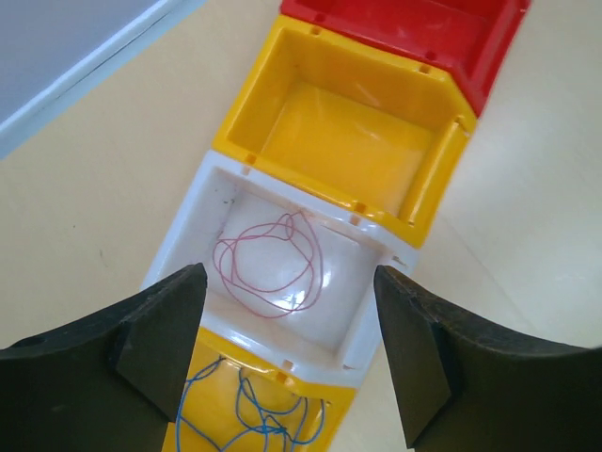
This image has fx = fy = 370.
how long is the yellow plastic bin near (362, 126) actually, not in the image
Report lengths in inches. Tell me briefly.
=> It measures roughly 6.9 inches.
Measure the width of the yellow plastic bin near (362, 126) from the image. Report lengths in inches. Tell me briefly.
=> roughly 4.6 inches
